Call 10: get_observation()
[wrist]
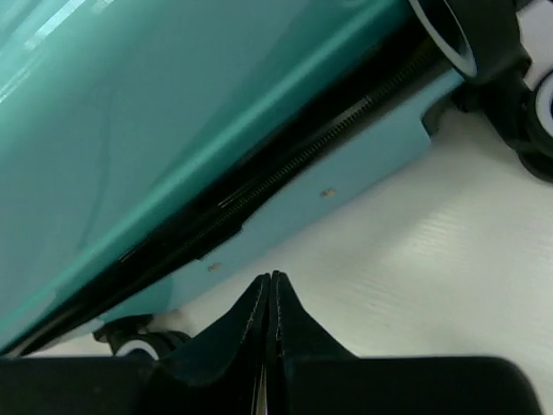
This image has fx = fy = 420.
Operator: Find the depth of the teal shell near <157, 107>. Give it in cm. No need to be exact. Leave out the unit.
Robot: 16
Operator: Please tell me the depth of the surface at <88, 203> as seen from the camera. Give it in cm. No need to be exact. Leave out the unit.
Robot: 18
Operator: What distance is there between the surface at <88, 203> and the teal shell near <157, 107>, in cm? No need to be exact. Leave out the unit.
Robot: 6
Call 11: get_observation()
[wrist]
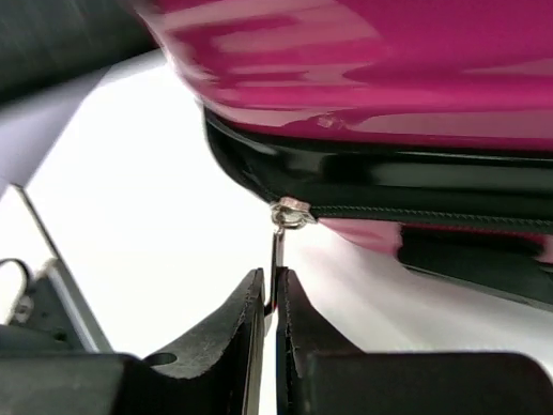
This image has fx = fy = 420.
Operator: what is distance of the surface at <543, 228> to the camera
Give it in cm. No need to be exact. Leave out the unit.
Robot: 10
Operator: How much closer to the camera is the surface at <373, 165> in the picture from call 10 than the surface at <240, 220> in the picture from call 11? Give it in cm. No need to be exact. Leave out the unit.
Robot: 7
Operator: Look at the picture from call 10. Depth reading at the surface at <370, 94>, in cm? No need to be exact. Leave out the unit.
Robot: 17
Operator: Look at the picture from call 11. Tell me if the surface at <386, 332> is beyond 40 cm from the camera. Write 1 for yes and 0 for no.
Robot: 0
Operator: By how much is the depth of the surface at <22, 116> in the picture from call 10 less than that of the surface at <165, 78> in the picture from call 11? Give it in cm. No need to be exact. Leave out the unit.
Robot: 31
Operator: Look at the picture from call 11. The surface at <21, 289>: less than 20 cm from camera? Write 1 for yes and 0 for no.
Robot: 0
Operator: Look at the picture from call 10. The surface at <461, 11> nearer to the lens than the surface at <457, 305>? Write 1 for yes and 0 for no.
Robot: 1
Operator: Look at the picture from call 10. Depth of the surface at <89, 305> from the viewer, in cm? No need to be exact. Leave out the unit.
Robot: 24
